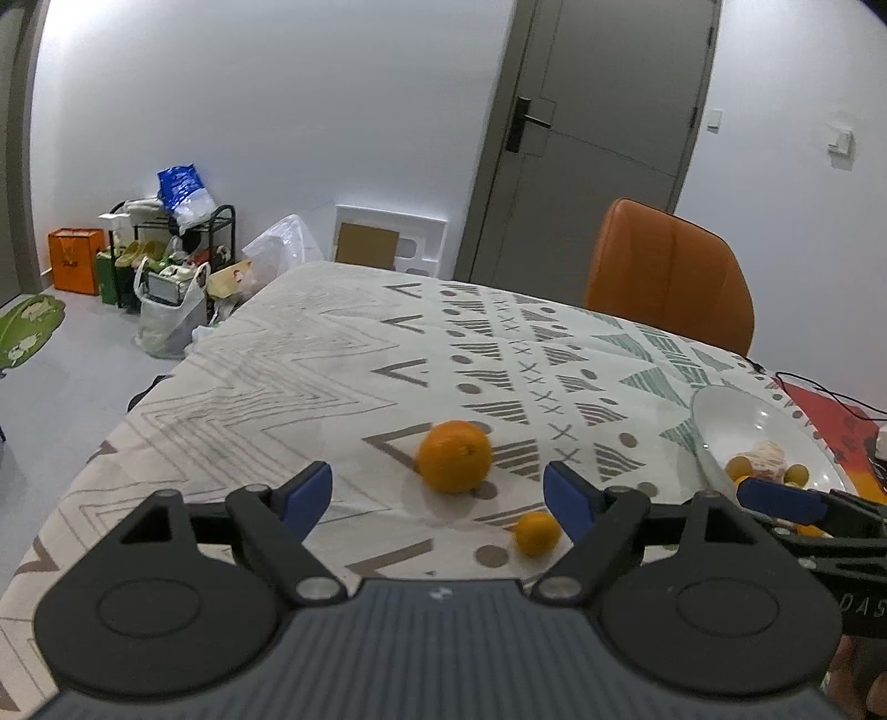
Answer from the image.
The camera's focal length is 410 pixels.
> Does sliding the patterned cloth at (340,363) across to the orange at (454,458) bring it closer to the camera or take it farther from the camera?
Closer.
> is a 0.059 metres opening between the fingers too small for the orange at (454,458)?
No.
